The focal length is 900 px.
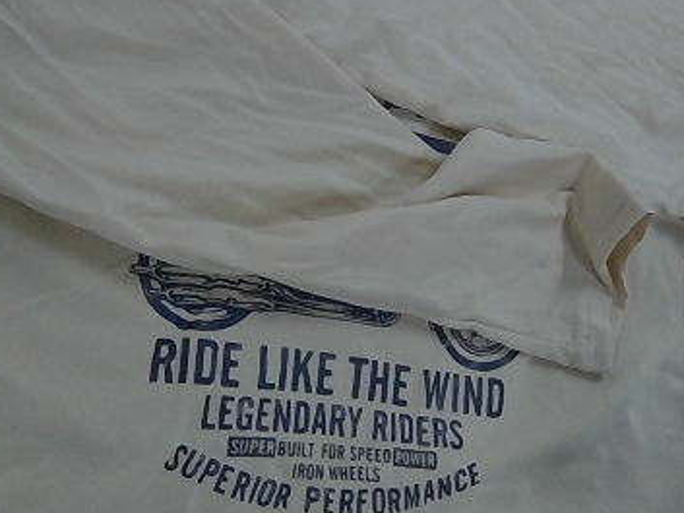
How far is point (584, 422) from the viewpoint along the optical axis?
1.337 ft

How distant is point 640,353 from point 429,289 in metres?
0.121

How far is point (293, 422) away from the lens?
352 mm

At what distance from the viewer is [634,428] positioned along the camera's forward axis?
0.419 m

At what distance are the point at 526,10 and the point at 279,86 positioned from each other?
139 millimetres

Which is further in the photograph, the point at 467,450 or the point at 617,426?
the point at 617,426

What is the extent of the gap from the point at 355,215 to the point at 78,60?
0.121 metres

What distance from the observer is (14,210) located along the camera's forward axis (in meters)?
0.325

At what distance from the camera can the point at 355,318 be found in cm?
37.2

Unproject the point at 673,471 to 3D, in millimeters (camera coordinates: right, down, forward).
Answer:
(159, 103, 423)

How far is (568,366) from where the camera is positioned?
40.9cm

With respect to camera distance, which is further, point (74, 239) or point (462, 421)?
point (462, 421)

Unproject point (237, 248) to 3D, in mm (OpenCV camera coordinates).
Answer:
(-40, -3, 351)

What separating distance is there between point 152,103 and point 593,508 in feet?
0.847

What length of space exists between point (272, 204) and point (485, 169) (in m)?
0.103

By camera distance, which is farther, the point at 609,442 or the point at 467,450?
the point at 609,442

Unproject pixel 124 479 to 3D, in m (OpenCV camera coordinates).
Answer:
(-0.076, 0.078, 0.325)

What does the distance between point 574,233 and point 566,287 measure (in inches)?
1.04

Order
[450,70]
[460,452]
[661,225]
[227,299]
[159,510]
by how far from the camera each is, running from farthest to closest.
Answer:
1. [661,225]
2. [450,70]
3. [460,452]
4. [227,299]
5. [159,510]

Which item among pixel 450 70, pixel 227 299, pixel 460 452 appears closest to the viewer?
pixel 227 299

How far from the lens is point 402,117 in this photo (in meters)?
0.400

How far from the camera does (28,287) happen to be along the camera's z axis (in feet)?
1.060

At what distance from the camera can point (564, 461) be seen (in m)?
0.399
